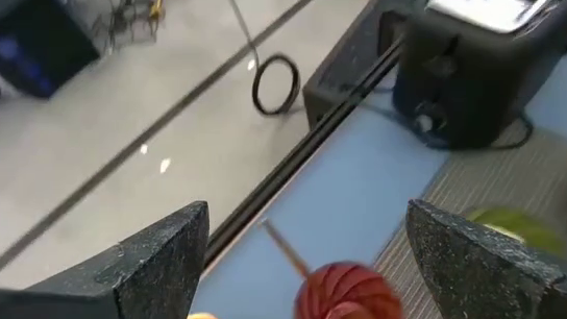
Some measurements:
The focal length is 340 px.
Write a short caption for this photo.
Tilted gripper view of a tabletop and floor
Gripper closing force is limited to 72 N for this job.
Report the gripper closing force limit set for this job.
The gripper closing force limit is 72 N.
Which is farther away in this picture, the spot at (x=440, y=151) or the point at (x=350, y=302)? Answer in JSON.
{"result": "spot at (x=440, y=151)"}
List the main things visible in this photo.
Red ridged object, green object, black box-like device, cable, gripper fingers
What depth does the camera see the spot at (x=212, y=298) at in cm? Answer in JSON.
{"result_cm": 40.4}
Is it more than 10 cm from the camera to the spot at (x=318, y=302)? Answer in JSON.
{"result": true}
Who's closer to the camera, the spot at (x=245, y=183) or the spot at (x=484, y=205)? Answer in JSON.
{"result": "spot at (x=484, y=205)"}
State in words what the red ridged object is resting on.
The red ridged object is on the light blue surface.
